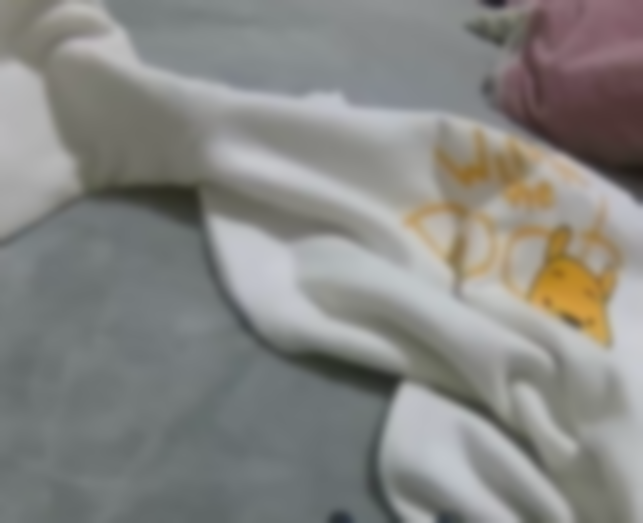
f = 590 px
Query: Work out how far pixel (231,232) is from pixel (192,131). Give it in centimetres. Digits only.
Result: 4.6
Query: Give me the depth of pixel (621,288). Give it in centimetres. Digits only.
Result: 26.9
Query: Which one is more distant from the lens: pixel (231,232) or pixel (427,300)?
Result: pixel (231,232)
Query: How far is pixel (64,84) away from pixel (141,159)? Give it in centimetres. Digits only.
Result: 5.0
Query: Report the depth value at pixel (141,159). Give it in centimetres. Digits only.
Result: 24.6
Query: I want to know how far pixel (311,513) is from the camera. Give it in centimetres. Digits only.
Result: 15.8
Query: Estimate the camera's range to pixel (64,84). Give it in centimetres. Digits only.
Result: 23.2
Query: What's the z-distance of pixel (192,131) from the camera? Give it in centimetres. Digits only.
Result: 23.7
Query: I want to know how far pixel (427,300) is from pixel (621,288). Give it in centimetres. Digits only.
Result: 13.0
